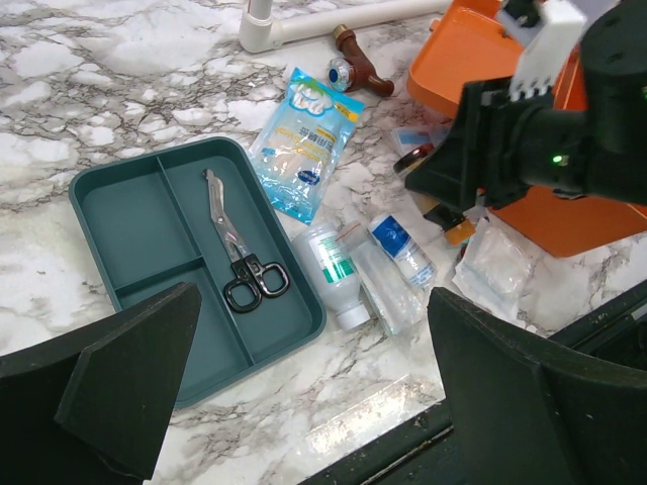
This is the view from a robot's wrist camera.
1. Determine whether the teal tray seen at (x=143, y=206) is positioned to the right of the gripper in the frame.
No.
2. Forward distance along the gripper's axis, fingertips to the white bottle seen at (x=327, y=262) in centimeters?
13.9
3. How far does the arm still need to advance before the fingertips are even with the teal tray seen at (x=143, y=206) in centimeters?
18.1
4. Could you work out how far sideways the hand needs to shift to line up with the white bottle seen at (x=327, y=262) in centimeters? Positive means right.
+0.7
